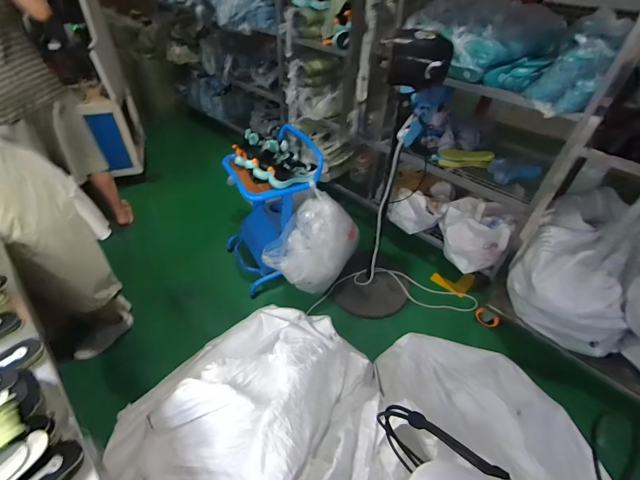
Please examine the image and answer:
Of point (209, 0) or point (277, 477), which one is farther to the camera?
point (209, 0)

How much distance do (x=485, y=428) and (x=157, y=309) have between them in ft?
4.393

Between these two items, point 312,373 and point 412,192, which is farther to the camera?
point 412,192

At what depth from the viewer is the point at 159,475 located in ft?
2.040

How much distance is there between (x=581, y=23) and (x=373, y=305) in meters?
1.450

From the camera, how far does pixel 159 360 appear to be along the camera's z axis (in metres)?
1.315

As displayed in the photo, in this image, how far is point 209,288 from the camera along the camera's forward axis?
5.360 feet

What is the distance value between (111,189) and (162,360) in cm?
99.8

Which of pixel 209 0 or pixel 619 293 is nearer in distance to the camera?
pixel 619 293

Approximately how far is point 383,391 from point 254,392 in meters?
0.423

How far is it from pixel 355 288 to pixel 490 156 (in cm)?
86.1

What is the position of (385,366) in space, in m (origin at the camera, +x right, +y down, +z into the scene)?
(0.215, 0.419, 1.086)

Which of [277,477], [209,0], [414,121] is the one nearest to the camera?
[277,477]

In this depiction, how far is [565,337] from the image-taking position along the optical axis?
121.5 centimetres

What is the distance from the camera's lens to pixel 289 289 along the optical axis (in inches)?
62.12

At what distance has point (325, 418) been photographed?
68.5 centimetres

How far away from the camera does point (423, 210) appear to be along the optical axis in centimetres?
162.5

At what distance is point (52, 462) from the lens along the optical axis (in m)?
0.455

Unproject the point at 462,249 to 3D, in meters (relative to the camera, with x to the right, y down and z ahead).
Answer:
(0.660, 0.045, 1.525)

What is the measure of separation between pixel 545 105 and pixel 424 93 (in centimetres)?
56.4

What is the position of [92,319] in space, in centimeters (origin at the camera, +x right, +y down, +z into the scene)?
(-88.4, 31.1, 125.7)

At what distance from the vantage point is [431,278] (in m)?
1.683

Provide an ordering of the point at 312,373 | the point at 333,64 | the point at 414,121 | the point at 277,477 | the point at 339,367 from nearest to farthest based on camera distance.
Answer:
the point at 277,477 → the point at 312,373 → the point at 339,367 → the point at 414,121 → the point at 333,64
